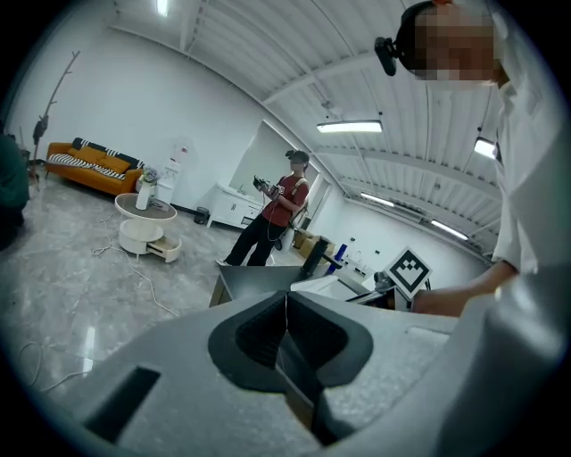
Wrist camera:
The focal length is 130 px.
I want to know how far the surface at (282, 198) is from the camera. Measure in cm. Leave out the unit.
128.7
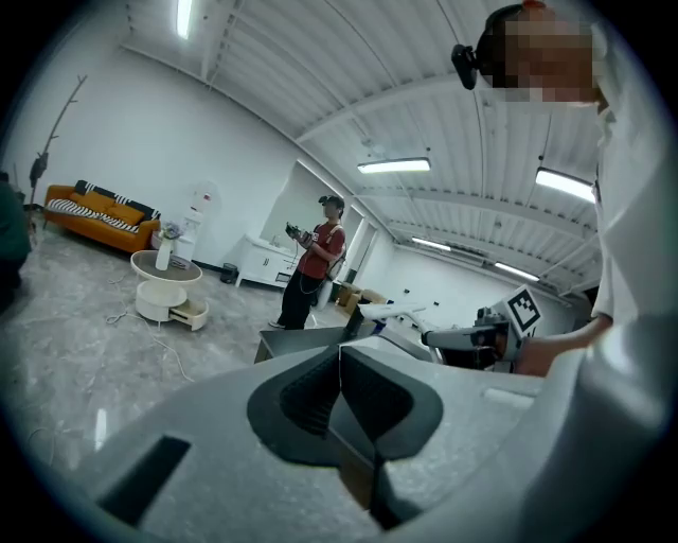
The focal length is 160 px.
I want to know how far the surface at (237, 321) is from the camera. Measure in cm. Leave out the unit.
153.1
